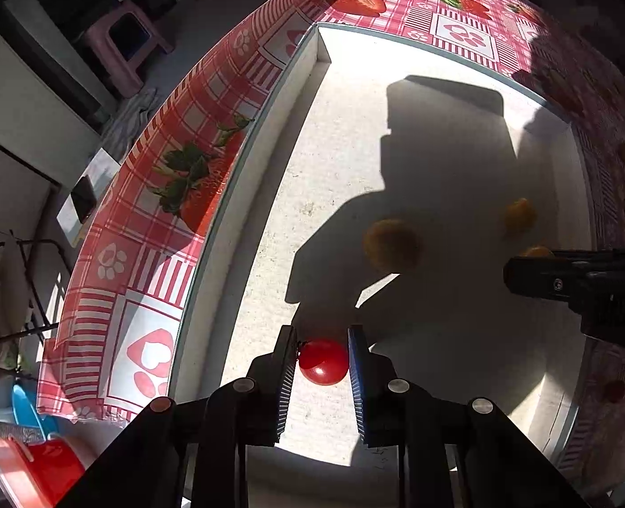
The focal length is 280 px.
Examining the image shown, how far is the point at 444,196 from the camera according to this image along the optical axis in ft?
0.466

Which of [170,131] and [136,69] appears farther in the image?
[136,69]

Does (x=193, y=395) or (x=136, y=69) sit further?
(x=136, y=69)

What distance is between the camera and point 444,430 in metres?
0.062

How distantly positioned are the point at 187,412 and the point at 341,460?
0.090 metres

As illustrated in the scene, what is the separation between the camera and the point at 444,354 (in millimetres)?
123

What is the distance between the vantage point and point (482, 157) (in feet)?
0.484

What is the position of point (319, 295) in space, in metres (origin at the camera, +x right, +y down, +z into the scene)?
(0.003, 0.020, 0.134)

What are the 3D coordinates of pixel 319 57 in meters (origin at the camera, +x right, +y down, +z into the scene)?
(0.004, -0.147, 0.168)

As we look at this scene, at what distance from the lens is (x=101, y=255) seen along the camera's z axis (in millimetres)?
100

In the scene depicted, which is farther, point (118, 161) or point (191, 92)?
point (118, 161)

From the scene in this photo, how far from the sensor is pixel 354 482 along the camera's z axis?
0.109 meters

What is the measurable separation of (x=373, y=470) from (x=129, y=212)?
18.0 cm

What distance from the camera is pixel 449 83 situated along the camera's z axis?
15.3 centimetres

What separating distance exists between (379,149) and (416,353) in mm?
114

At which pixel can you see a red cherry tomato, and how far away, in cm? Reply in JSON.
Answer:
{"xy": [323, 362], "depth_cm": 11.7}

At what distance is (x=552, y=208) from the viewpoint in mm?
138

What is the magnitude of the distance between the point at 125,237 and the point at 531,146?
0.271m
